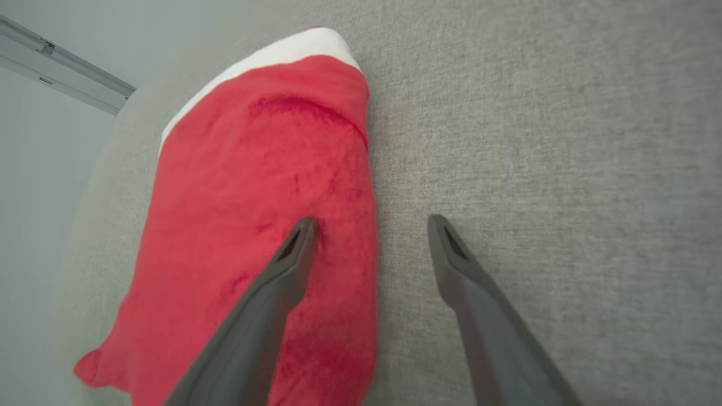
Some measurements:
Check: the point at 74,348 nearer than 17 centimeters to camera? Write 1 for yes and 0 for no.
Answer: 0
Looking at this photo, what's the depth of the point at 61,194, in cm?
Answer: 82.3 centimeters.
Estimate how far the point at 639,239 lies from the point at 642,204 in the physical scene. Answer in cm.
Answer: 1.1 centimeters.
